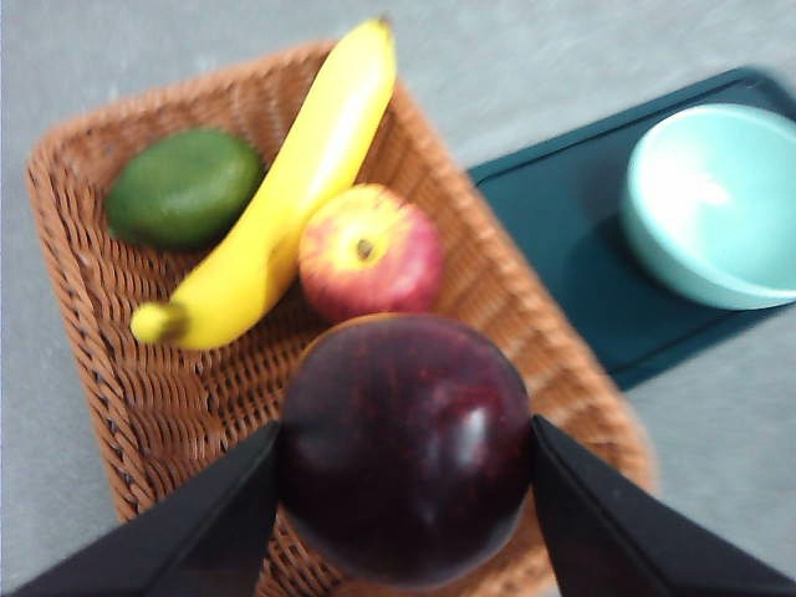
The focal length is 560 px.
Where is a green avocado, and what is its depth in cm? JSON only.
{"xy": [183, 185], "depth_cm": 28.4}
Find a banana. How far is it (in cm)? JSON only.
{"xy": [281, 204], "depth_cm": 28.3}
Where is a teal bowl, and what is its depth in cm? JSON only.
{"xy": [713, 204], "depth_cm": 36.2}
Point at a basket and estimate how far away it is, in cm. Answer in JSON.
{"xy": [88, 360], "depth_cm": 24.1}
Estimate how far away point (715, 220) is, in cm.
35.9
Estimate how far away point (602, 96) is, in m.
0.407
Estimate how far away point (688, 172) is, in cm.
35.8
